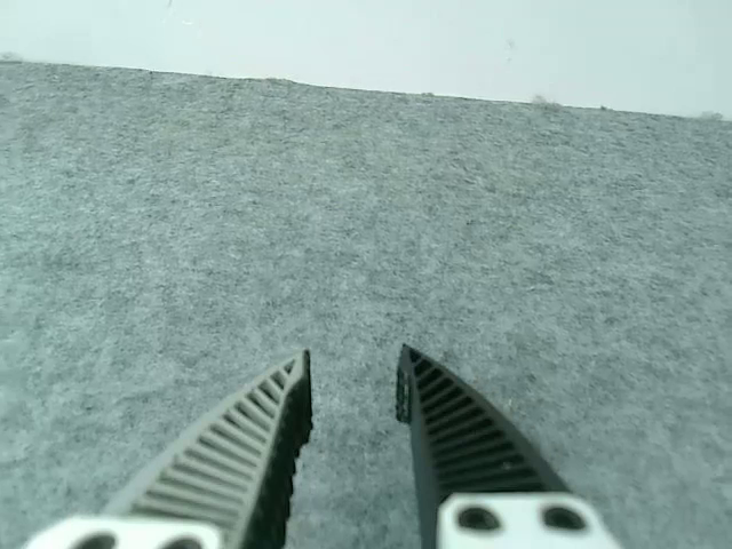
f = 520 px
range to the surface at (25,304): 0.226 m.
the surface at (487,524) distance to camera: 0.073 m.
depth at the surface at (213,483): 0.085 m.
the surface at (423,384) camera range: 0.106 m.
